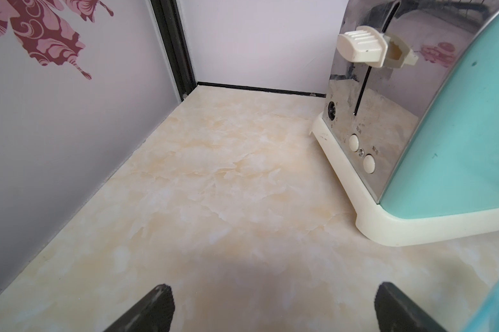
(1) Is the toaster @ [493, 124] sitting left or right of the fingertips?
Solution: right
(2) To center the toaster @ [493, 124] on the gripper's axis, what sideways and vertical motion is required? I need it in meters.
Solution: right: 0.123, up: 0.059
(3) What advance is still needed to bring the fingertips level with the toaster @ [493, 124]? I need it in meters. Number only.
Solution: 0.055
